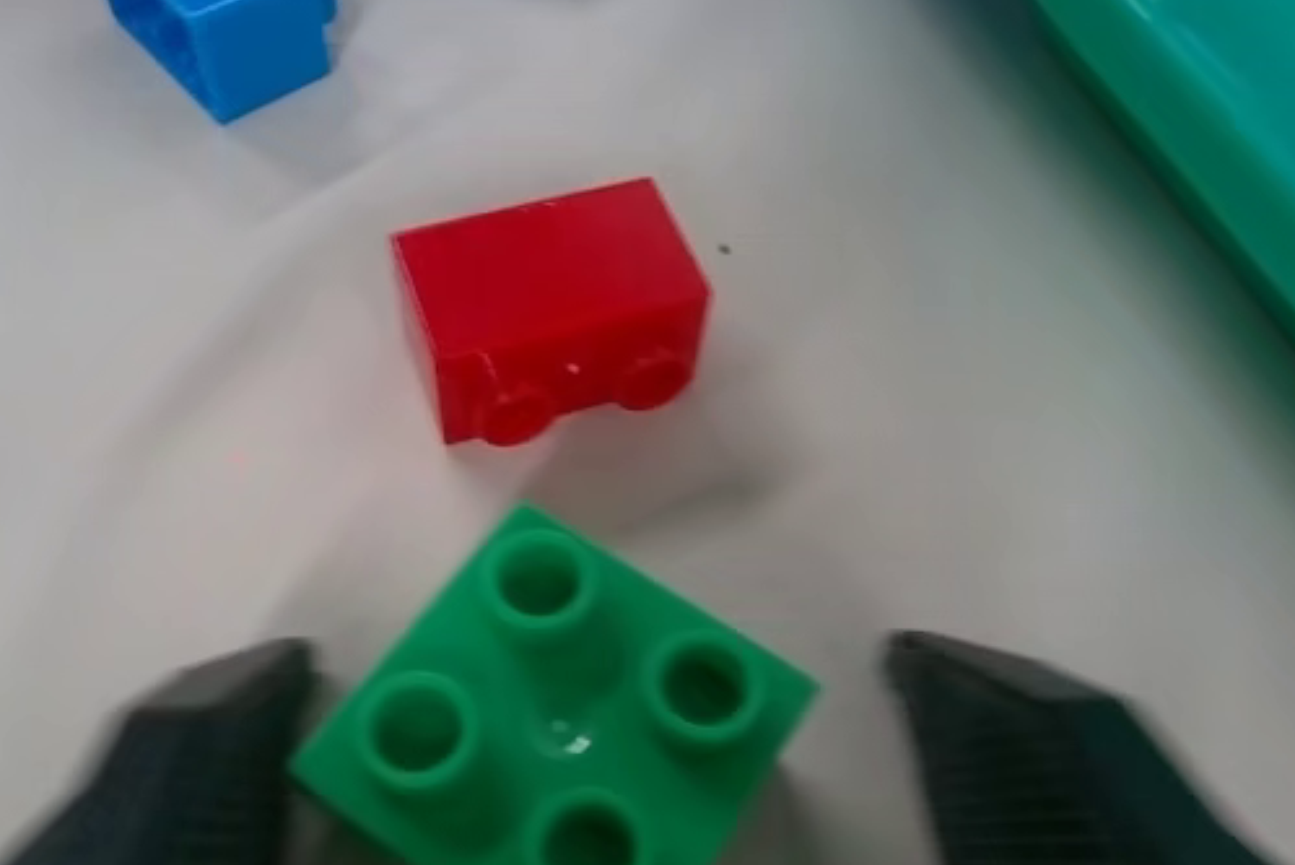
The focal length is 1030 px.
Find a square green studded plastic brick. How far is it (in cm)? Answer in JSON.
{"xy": [559, 785], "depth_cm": 8.4}
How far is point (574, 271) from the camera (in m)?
0.111
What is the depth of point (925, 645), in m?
0.094
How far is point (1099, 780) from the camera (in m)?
0.068
